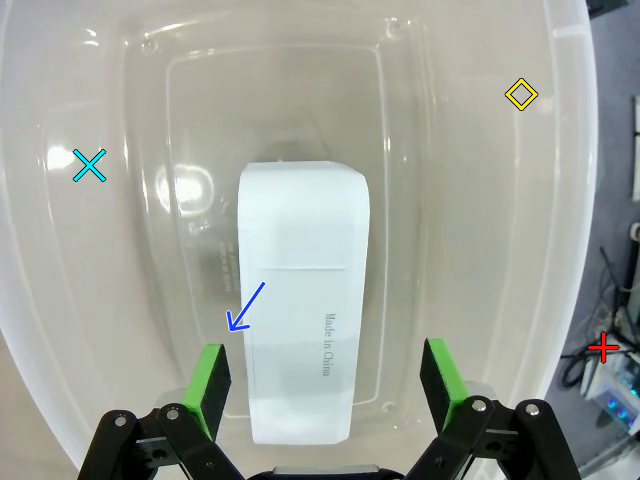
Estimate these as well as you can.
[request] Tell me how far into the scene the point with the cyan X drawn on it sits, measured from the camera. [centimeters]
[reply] 16.9 cm
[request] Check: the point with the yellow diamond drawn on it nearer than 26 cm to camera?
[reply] Yes
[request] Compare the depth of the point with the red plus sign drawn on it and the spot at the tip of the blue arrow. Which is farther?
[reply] The point with the red plus sign drawn on it
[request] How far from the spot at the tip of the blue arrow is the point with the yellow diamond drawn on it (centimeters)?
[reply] 19.9 cm
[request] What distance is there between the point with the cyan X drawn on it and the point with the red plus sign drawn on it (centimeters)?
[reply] 237.7 cm
